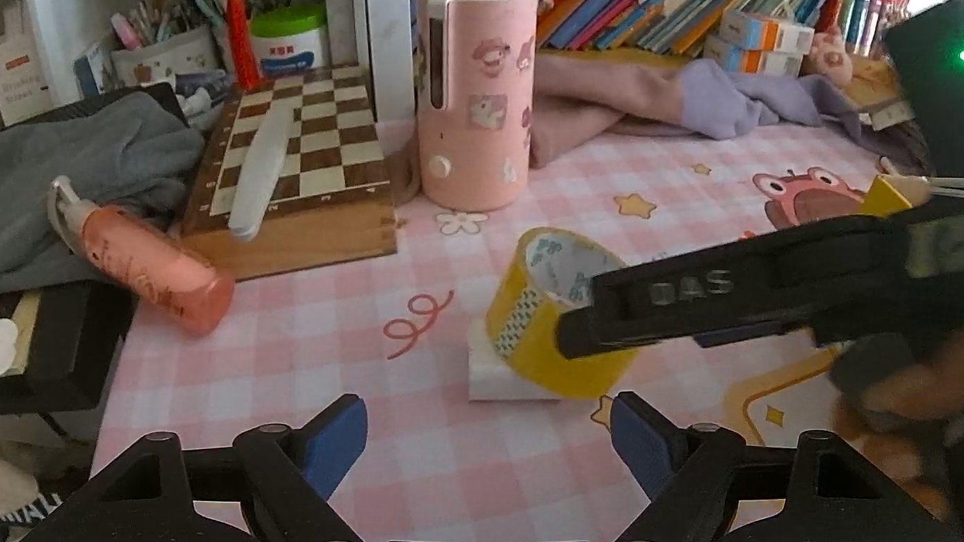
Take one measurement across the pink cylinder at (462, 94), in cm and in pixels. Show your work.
Physical size ~ 7.9 cm
Edges: (417, 94), (531, 95)
Size in the image = sqrt((531 - 417)**2 + (95 - 94)**2) = 114 px
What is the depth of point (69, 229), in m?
0.268
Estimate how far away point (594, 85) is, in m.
0.470
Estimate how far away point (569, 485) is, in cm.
23.3
